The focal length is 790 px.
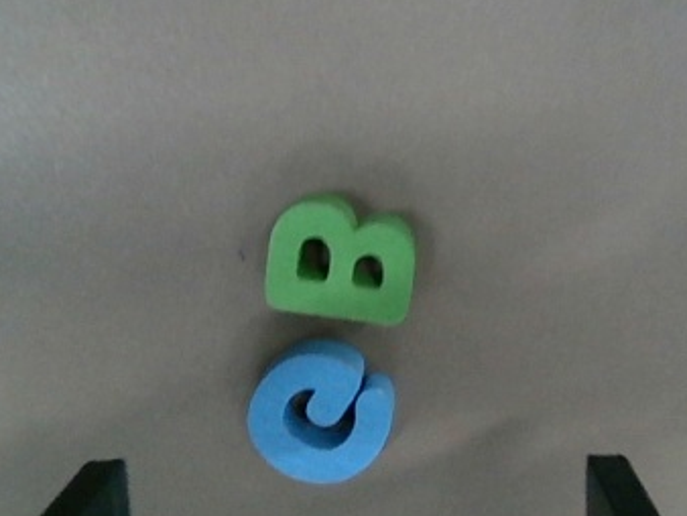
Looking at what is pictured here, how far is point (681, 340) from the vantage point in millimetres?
173

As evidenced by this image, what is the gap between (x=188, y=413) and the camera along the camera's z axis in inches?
7.52

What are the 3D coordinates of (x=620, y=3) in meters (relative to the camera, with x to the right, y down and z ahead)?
(0.056, -0.052, 0.152)

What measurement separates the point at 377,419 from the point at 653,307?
6.6 cm

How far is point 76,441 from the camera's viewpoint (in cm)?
19.6

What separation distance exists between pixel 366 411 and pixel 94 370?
0.211ft

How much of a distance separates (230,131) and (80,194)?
0.037 metres

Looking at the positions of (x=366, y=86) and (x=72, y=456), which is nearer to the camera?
(x=366, y=86)

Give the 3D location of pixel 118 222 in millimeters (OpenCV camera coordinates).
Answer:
(-49, -8, 178)

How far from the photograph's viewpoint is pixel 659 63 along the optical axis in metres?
0.155

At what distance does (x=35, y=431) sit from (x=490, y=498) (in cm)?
10.9

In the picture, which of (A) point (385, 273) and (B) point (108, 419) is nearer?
(A) point (385, 273)

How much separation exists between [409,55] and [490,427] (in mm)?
87

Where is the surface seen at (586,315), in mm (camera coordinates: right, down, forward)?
(54, 13, 173)

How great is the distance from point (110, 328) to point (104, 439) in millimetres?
29

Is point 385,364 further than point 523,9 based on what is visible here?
Yes

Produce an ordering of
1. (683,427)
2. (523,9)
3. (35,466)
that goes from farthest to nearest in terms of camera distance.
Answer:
1. (35,466)
2. (683,427)
3. (523,9)

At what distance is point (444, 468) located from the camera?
7.42 inches

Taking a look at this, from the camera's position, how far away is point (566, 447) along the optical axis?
0.603 feet

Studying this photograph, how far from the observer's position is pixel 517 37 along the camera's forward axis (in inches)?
6.16

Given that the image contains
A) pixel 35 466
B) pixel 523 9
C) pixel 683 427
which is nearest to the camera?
pixel 523 9

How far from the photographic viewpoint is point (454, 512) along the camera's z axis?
0.192m

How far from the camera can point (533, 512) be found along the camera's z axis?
190 millimetres
